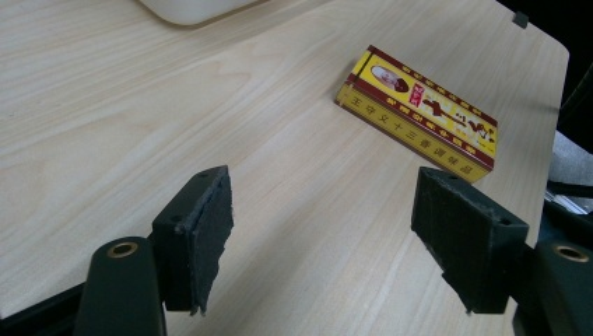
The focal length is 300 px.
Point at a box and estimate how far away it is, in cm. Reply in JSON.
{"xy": [388, 94], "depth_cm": 21.6}
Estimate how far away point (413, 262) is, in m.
0.178
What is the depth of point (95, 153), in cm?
15.6
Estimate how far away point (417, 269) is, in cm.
17.7
